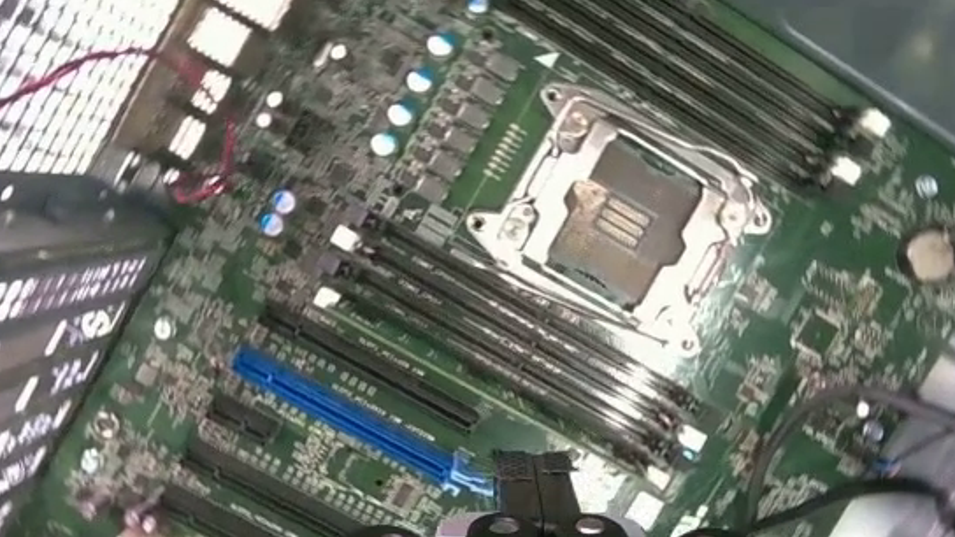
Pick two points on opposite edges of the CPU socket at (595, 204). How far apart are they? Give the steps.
Physical span ≈ 8.4 cm
Edge pixels: (527, 169), (722, 269)
Apparent span = √((722 − 527)² + (269 − 169)²) = 219 px
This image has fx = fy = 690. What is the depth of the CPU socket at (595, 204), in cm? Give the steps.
Depth = focal length × physical span / apparent span = 690 × 8.4 / 219 = 26.5 cm
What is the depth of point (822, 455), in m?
0.277
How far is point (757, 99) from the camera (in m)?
0.259
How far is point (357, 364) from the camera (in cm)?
25.4
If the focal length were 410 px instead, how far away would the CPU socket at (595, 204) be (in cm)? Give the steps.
Depth = focal length × physical span / apparent span = 410 × 8.4 / 219 = 15.7 cm
